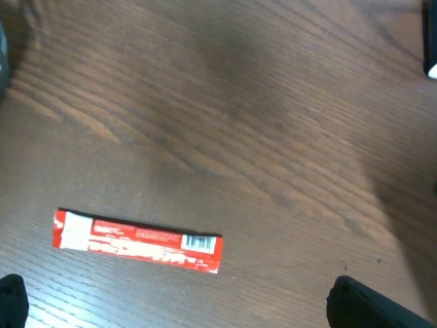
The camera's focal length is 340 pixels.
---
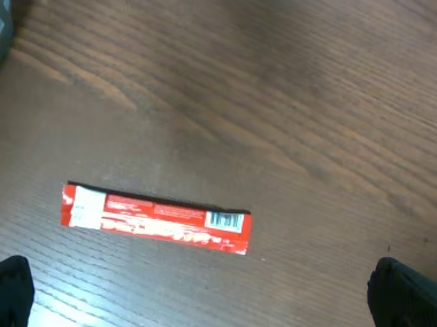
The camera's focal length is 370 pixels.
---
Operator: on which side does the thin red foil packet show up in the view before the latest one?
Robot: left
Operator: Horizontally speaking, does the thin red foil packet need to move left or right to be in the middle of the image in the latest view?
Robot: right
